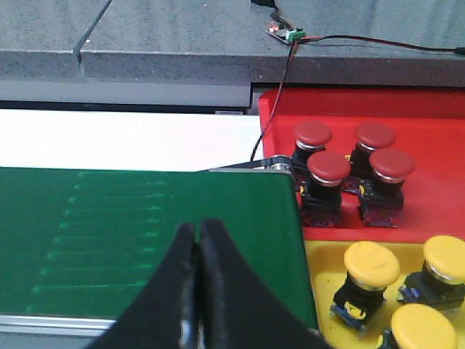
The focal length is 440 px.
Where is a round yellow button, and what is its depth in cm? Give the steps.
Position in the image: (423, 333)
Endpoints: (392, 331), (454, 331)
Span in the image = 454 - 392 = 62 px
True span ≈ 3.7 cm
Distance = focal length × true span / span in the image = 440 × 3.7 / 62 = 26.3 cm
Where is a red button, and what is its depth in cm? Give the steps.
Position in the image: (374, 135)
Endpoints: (356, 135), (394, 135)
Span in the image = 394 - 356 = 38 px
True span ≈ 3.5 cm
Distance = focal length × true span / span in the image = 440 × 3.5 / 38 = 40.5 cm
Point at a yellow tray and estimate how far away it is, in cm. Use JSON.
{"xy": [325, 253], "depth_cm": 38.8}
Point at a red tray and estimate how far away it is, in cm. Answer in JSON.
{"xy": [435, 123], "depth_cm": 56.9}
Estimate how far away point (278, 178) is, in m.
0.40
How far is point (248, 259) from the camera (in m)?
0.33
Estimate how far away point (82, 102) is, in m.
0.61
